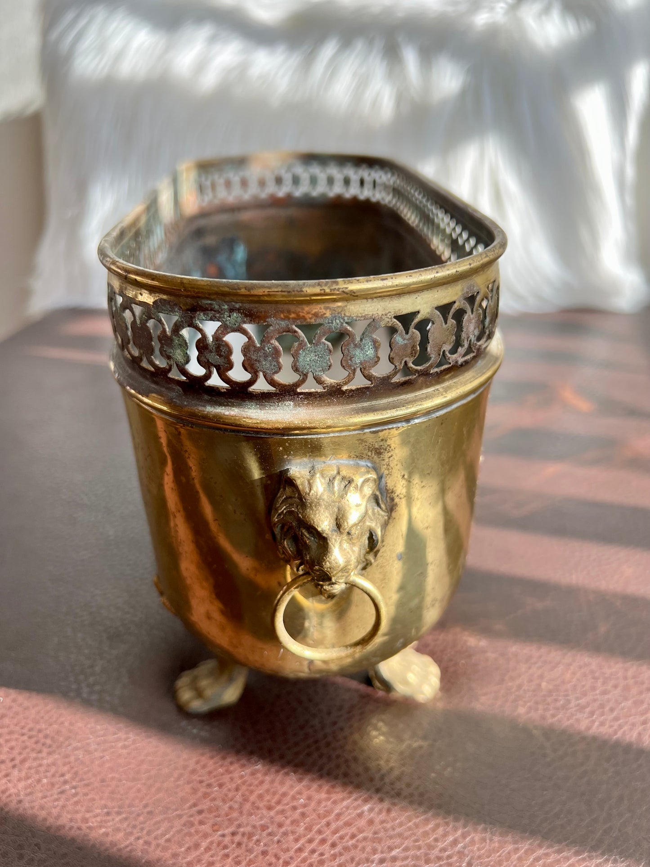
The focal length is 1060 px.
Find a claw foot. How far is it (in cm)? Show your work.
Location: (210, 686)
Edge pixels: (176, 698), (247, 673)
Apparent size = sqrt((247 - 176)**2 + (698 - 673)**2) = 75 px
True size ~ 2.5 cm
Depth = focal length * true size / apparent size = 1060 * 2.5 / 75 = 35.3 cm
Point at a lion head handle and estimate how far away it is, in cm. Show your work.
Location: (329, 520)
Edge pixels: (321, 591), (337, 461)
Apparent size = sqrt((337 - 321)**2 + (591 - 461)**2) = 131 px
True size ~ 3.4 cm
Depth = focal length * true size / apparent size = 1060 * 3.4 / 131 = 27.5 cm
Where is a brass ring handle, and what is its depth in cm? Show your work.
Location: (328, 651)
Edge pixels: (274, 625), (385, 617)
Apparent size = sqrt((385 - 274)**2 + (625 - 617)**2) = 111 px
True size ~ 3.0 cm
Depth = focal length * true size / apparent size = 1060 * 3.0 / 111 = 28.6 cm
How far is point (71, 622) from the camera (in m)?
0.397
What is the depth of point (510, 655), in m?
0.383
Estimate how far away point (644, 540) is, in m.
0.446
